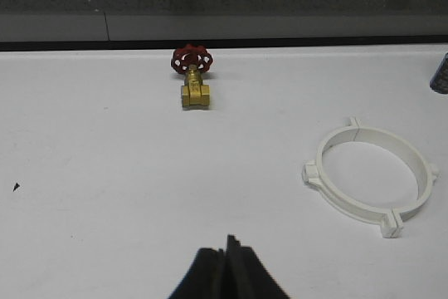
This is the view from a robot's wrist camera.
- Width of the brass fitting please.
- Just about 3.1 centimetres.
